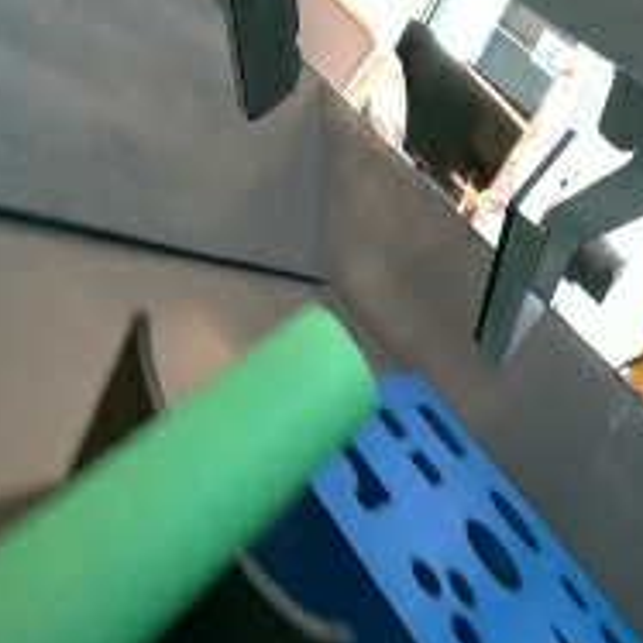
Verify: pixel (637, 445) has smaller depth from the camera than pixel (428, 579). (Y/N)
N
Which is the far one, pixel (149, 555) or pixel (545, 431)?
pixel (545, 431)
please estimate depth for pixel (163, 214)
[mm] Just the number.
441
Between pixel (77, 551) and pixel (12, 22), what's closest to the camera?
pixel (77, 551)
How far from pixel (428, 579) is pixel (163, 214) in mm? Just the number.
298
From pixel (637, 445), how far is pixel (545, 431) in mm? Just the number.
84
